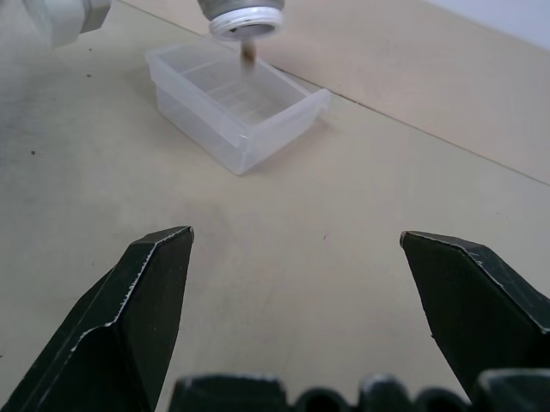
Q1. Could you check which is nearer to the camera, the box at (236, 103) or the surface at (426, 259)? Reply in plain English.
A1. The surface at (426, 259), by the look of it.

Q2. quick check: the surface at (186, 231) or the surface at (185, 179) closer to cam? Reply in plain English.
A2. The surface at (186, 231).

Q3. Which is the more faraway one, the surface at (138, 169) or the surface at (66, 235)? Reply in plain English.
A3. That's the surface at (138, 169).

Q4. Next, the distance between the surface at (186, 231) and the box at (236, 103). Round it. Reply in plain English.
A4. I get 20 cm.

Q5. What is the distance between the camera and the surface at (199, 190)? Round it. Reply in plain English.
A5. About 22 cm from the camera.

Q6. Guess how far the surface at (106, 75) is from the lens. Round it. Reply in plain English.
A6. It's about 27 cm away.

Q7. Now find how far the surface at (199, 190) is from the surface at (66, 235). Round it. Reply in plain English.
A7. The distance is about 8 cm.

